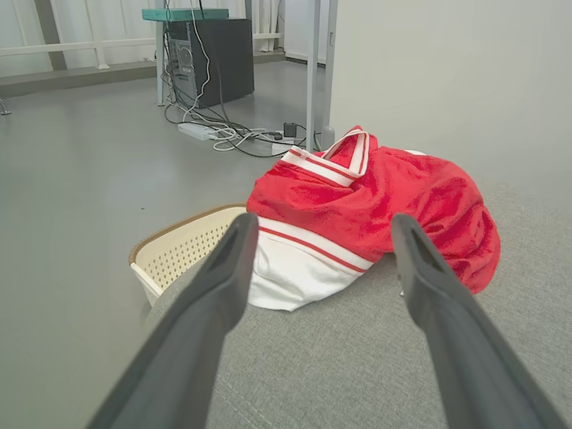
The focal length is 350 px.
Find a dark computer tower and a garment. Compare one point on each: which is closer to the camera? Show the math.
Dark computer tower: pixel (224, 34), depth ≈ 164.3 cm
Garment: pixel (328, 198), depth ≈ 31.4 cm
Compare the depths: 31.4 < 164.3
Closer: garment
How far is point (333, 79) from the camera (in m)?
1.00
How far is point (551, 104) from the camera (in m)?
0.71
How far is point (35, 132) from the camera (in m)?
1.49
